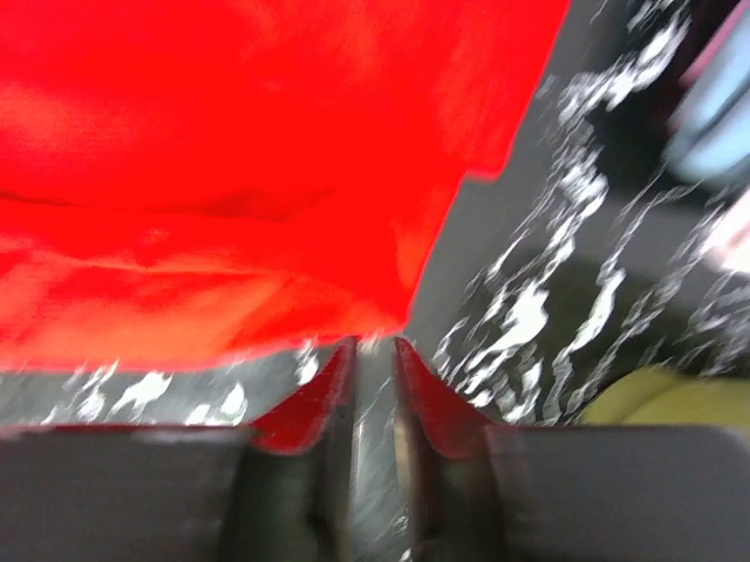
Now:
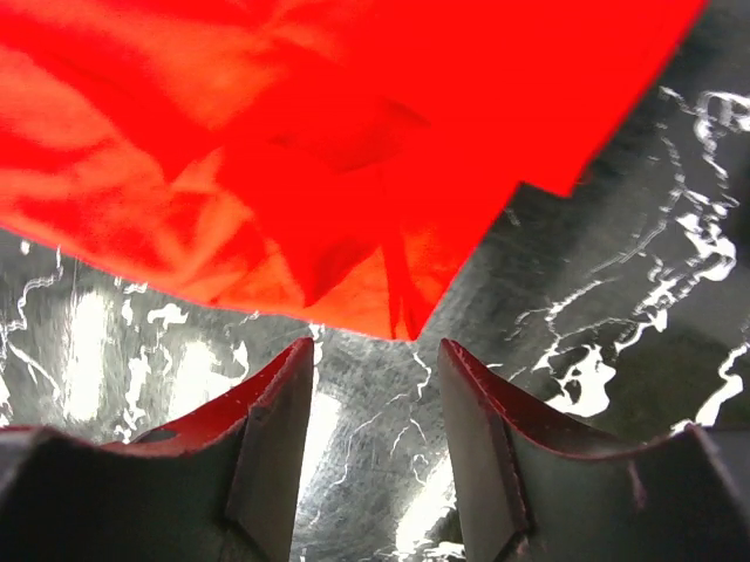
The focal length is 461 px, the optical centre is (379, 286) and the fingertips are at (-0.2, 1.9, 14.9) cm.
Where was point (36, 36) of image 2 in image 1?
out of view
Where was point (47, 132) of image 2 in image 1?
out of view
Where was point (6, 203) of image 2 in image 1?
out of view
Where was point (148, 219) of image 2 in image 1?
[115, 307]
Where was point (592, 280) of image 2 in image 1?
[516, 238]
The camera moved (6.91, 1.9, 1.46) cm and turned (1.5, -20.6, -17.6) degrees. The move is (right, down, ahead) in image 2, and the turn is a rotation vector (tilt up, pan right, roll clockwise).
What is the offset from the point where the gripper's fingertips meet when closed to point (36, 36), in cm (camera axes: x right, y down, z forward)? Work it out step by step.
Same point in image 1: out of view, so can't triangulate
Estimated depth ~ 17.5 cm
Right of the camera ~ -13.2 cm
Down from the camera ~ -9.6 cm
Offset = (right, down, depth) - fingertips = (-13.2, -9.6, 17.5) - (-0.2, 1.9, 14.9) = (-13.0, -11.5, 2.6) cm
If I closed now, would that point be between the fingertips? no
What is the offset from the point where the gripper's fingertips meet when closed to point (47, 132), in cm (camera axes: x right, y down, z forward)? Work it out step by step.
Same point in image 1: out of view, so can't triangulate
Estimated depth ~ 19.3 cm
Right of the camera ~ -14.1 cm
Down from the camera ~ -6.5 cm
Offset = (right, down, depth) - fingertips = (-14.1, -6.5, 19.3) - (-0.2, 1.9, 14.9) = (-13.9, -8.4, 4.4) cm
If I closed now, would that point be between the fingertips? no
